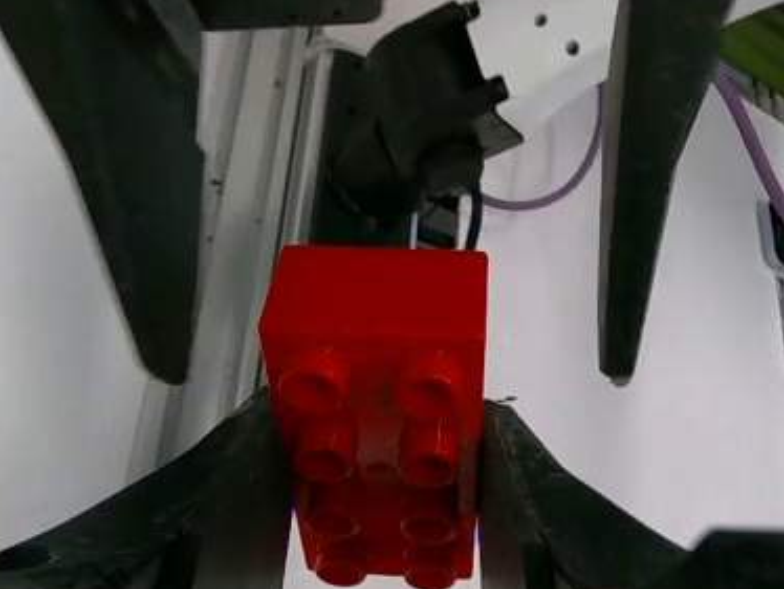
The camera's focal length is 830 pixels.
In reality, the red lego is 0.031 m wide.
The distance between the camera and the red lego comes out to 0.128 m.
